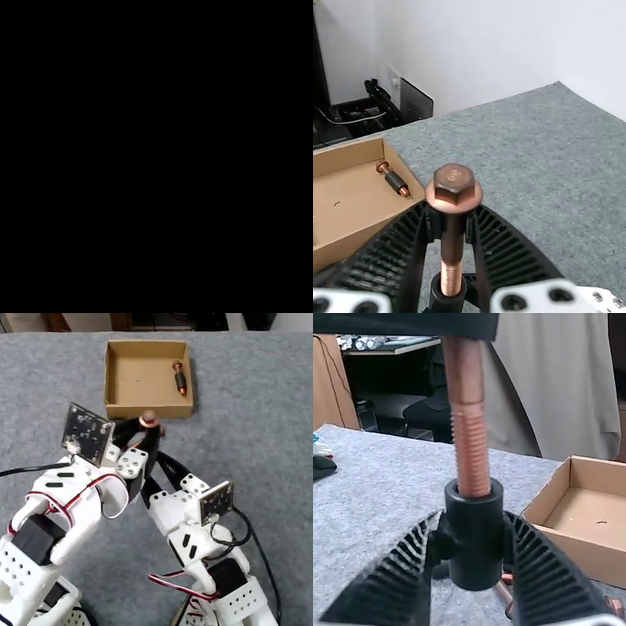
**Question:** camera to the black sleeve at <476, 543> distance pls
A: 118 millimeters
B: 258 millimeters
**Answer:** A

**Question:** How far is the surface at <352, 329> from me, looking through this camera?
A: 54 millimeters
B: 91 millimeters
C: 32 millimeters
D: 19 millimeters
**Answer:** B

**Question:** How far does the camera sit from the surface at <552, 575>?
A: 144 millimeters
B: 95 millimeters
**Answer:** B

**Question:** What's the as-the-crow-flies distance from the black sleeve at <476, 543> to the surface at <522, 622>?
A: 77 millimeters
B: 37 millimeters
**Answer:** B

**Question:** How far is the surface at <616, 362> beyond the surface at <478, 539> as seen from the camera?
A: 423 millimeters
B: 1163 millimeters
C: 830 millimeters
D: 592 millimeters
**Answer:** B

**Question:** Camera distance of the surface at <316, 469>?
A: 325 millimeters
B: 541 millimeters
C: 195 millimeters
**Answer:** B

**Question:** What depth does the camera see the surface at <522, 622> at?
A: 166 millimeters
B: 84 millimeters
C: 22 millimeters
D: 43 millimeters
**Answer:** B

